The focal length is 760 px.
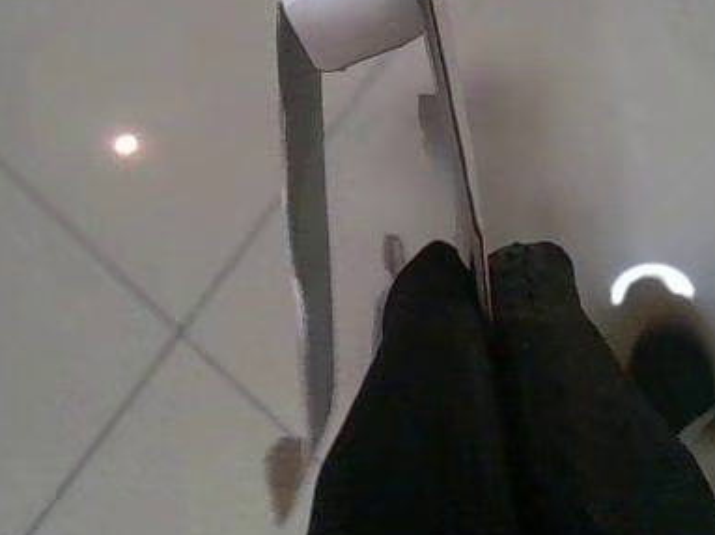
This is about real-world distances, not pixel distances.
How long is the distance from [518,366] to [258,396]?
2.035 feet

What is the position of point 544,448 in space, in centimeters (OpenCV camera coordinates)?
(1.5, 1.5, 6.1)

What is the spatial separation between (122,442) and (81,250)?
18.3cm

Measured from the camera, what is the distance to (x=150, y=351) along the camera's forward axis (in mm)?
710

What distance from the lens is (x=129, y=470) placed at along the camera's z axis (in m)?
0.726

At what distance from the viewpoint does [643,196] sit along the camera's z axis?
57.4 centimetres

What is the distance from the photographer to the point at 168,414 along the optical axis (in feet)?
2.315

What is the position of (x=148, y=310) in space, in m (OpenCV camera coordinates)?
(-0.190, 0.039, 0.707)

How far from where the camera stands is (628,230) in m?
0.578

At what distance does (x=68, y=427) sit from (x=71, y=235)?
18.3 cm

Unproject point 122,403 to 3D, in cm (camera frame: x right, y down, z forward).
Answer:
(-21.7, 12.6, 72.4)

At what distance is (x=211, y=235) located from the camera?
26.77 inches

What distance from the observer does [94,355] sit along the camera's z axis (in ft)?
2.403

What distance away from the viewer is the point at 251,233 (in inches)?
26.19

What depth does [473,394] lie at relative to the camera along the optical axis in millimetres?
66
